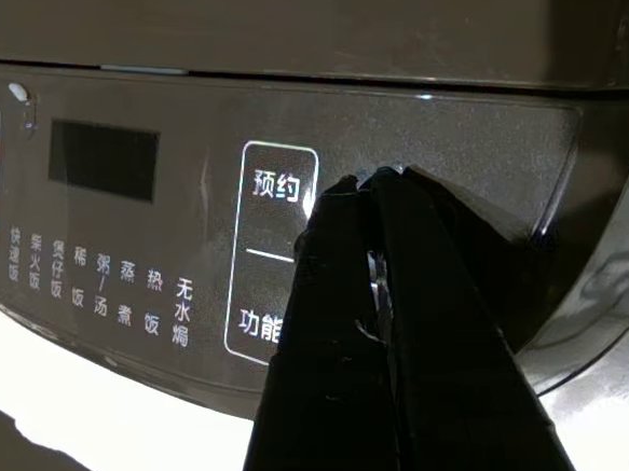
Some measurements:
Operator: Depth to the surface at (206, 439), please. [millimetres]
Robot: 400mm
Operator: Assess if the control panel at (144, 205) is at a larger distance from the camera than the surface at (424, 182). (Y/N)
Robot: Y
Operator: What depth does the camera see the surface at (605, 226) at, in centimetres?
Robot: 12.6cm
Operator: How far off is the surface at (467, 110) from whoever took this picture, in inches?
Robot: 5.0in
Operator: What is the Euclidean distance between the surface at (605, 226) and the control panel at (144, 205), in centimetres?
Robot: 10.2cm
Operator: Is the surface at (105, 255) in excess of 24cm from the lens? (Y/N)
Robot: N
